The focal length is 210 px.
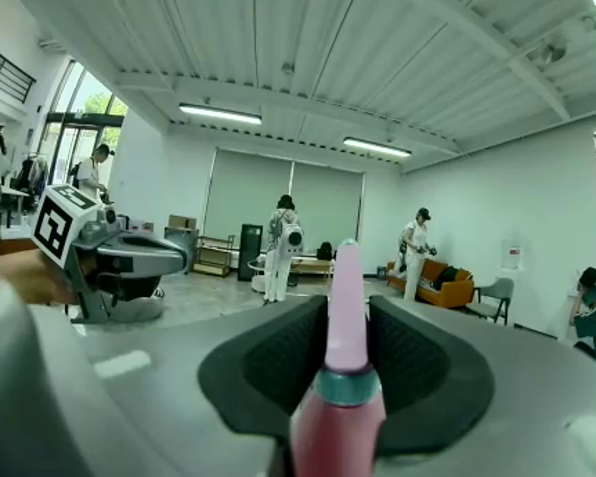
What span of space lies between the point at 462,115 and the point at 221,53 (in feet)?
10.798

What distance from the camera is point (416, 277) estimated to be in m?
3.379

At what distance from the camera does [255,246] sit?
4.295 meters

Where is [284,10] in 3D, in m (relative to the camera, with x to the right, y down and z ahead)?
(-0.240, -1.860, 1.151)

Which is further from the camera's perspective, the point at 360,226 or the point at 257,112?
the point at 360,226

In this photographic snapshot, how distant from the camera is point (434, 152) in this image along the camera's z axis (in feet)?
11.665

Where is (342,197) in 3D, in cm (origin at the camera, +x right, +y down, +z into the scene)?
(110.4, -103.8, 514.1)

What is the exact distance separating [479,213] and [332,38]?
11.567 ft

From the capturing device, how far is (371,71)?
1700 millimetres

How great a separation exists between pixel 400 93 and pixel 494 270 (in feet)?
10.200

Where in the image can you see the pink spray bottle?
[333, 422]

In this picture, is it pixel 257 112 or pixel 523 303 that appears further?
pixel 257 112

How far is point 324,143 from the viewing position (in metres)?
4.345

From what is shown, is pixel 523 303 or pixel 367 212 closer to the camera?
pixel 523 303

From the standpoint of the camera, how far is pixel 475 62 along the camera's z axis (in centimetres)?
108.3

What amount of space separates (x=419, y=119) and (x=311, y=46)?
1986mm

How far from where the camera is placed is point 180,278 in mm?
3936

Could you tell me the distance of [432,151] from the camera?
358.7cm
